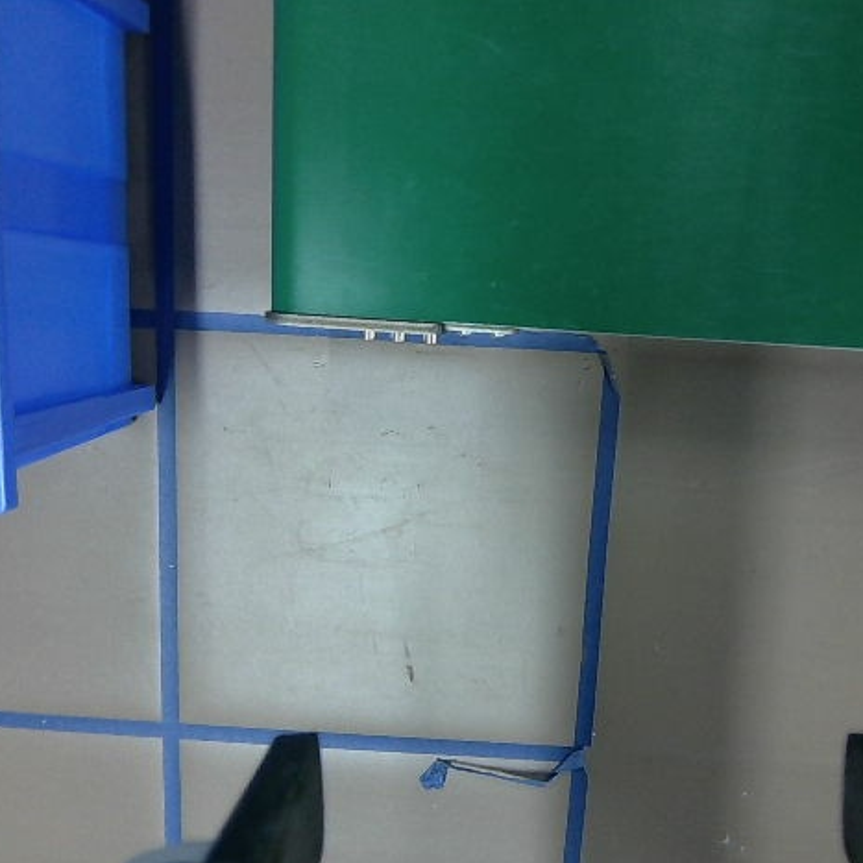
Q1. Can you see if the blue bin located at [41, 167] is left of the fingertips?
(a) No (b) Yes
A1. (b)

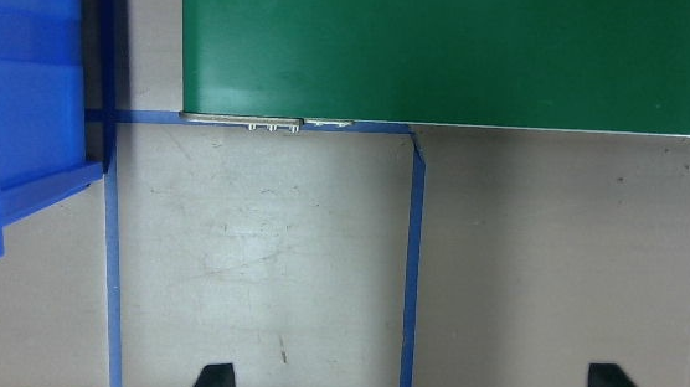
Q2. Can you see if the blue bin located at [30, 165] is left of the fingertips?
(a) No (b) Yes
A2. (b)

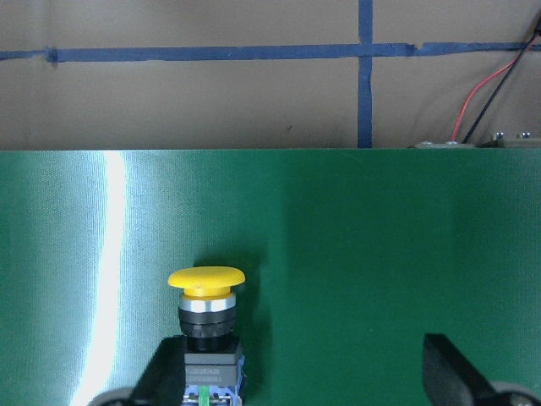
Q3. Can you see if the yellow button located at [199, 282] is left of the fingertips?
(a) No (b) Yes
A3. (b)

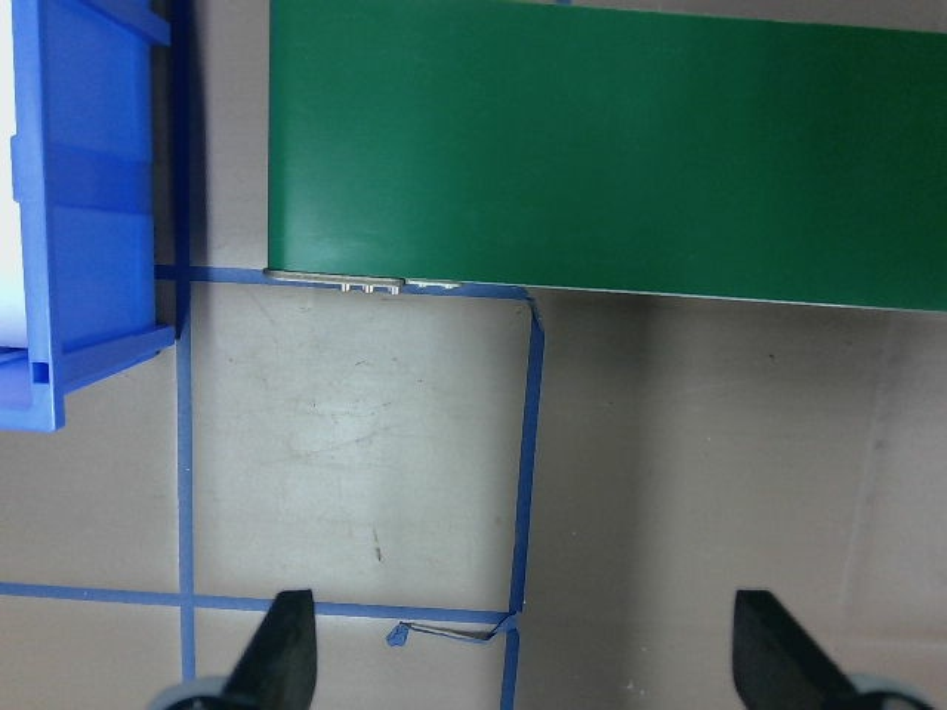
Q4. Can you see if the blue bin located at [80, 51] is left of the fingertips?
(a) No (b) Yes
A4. (b)

